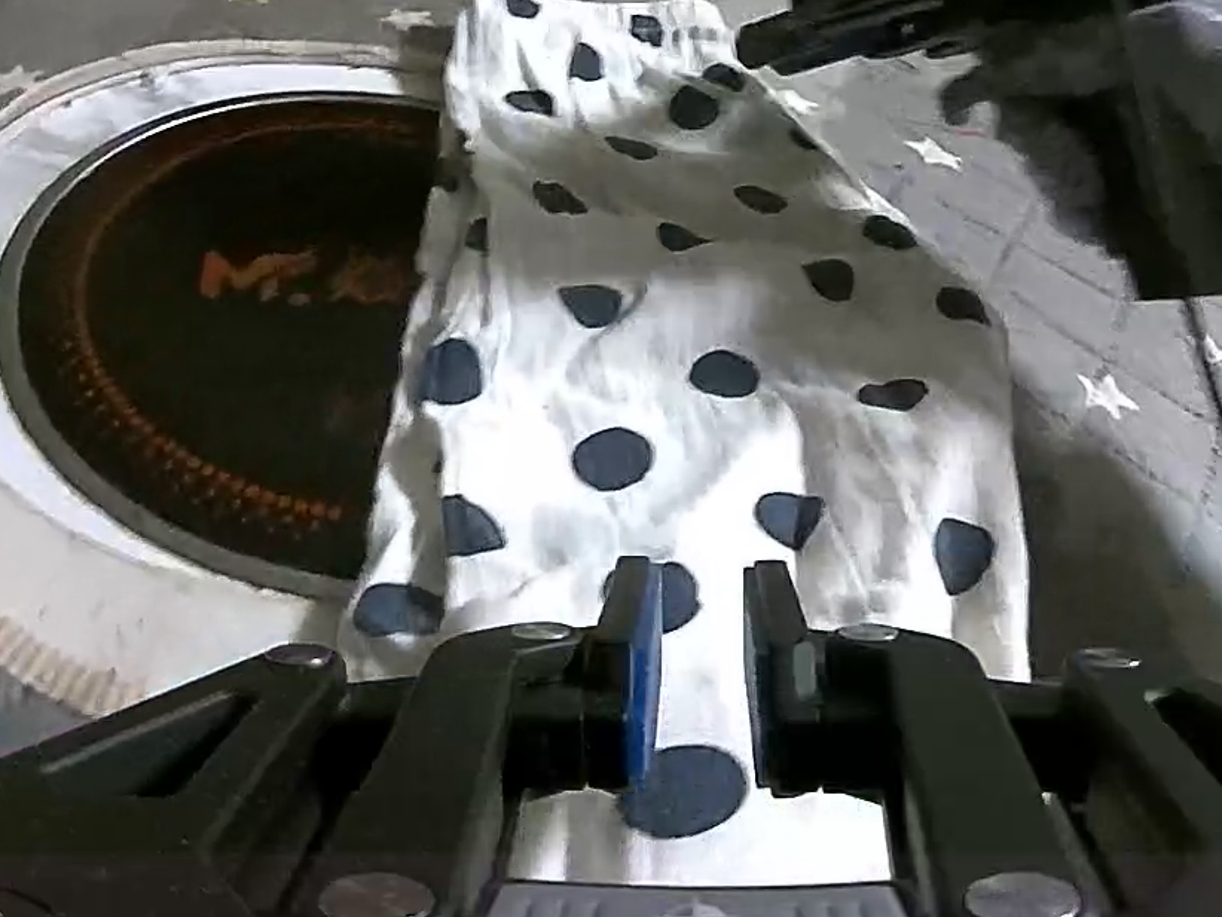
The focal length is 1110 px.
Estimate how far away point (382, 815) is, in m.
0.069
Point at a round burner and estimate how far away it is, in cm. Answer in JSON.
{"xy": [174, 344], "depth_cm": 28.0}
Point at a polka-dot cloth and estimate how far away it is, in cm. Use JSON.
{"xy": [694, 344], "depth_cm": 32.4}
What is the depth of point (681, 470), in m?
0.283
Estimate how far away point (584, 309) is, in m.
0.324
